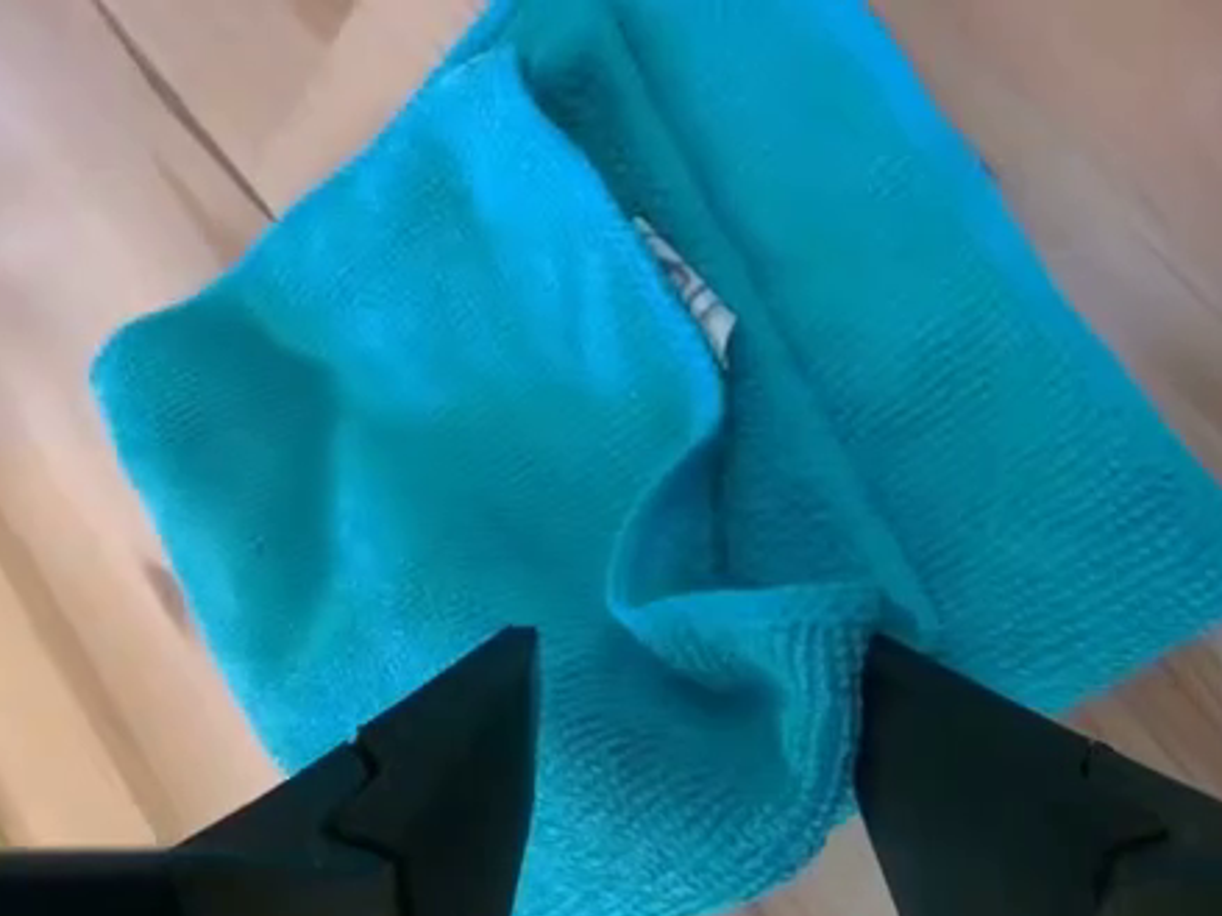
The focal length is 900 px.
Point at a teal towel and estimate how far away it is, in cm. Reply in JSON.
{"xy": [825, 477], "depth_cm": 12.7}
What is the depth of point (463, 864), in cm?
7.2
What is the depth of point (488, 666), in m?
0.093
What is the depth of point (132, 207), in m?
0.206
